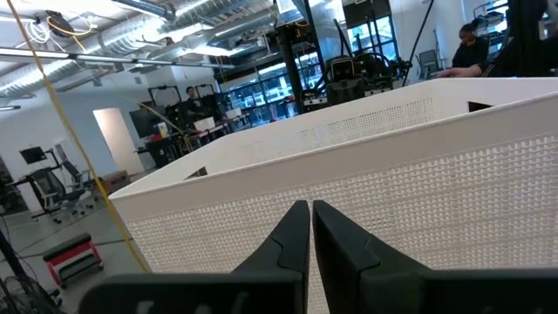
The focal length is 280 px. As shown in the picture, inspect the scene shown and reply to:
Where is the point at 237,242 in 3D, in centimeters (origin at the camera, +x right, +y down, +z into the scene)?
(-3.6, 6.9, 23.6)

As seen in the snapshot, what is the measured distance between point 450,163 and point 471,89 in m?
0.20

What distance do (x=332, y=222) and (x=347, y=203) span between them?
5.00 inches

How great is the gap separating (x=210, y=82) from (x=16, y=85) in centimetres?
302.2

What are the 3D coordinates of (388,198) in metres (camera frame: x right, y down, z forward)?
(0.076, 0.027, 0.199)

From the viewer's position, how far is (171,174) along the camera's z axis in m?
0.37

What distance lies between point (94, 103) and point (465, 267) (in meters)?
6.33

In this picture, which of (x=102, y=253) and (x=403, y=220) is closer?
(x=403, y=220)

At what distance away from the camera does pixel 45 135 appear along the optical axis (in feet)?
15.91

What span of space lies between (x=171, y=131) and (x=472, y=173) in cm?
400.4

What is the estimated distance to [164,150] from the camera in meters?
3.75

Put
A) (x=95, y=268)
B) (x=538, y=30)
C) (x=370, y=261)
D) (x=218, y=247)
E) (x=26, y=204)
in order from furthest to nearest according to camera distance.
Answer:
(x=26, y=204) > (x=95, y=268) > (x=538, y=30) > (x=218, y=247) > (x=370, y=261)

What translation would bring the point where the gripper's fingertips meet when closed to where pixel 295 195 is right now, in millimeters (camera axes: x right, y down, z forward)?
(0, 8, 101)

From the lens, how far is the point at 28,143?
15.444 ft

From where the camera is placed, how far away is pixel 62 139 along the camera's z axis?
16.324 ft

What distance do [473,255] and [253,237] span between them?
16.4cm

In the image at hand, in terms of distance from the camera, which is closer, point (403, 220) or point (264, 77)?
point (403, 220)

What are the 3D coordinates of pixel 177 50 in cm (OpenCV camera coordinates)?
(-190.1, -200.7, 514.4)

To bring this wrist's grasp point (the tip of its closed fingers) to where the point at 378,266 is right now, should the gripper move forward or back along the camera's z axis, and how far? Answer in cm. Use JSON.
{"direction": "back", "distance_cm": 5.1}

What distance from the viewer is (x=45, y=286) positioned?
2415mm

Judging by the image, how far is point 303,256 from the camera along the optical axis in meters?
0.07

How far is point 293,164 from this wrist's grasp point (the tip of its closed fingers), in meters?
0.09

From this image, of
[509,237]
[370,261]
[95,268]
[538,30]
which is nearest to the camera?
[370,261]

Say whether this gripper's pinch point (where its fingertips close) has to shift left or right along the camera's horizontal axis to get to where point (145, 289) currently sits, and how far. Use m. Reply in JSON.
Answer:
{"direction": "left", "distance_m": 0.027}

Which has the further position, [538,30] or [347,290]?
[538,30]

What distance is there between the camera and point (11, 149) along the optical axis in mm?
4594

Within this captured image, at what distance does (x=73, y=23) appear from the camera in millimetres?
3883
